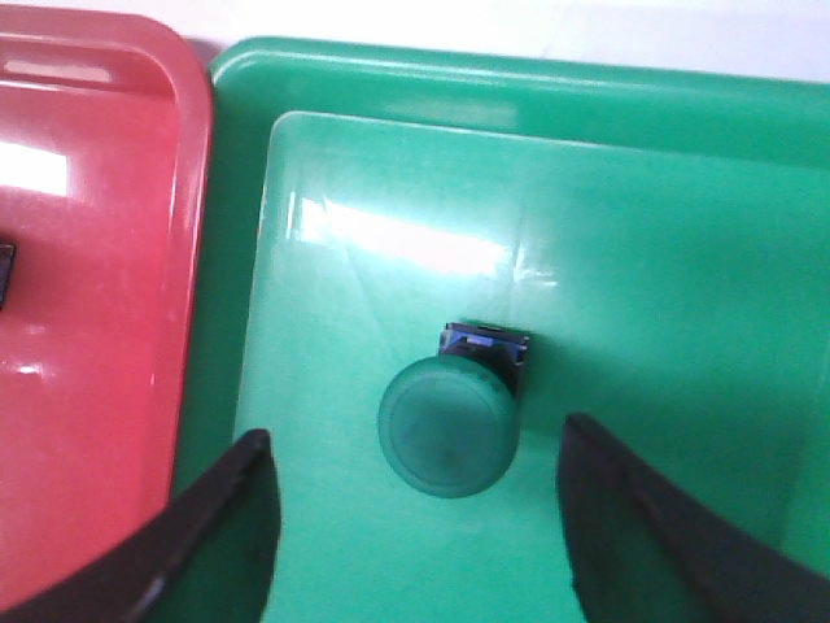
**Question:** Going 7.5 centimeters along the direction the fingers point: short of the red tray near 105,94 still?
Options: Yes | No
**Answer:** Yes

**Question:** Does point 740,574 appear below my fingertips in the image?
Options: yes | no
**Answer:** yes

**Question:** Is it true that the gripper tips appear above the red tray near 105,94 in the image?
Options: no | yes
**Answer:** no

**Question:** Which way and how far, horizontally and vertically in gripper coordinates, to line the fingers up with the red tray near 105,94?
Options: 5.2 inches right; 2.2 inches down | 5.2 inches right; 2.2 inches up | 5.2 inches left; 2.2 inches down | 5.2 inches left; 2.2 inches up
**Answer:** 5.2 inches left; 2.2 inches up

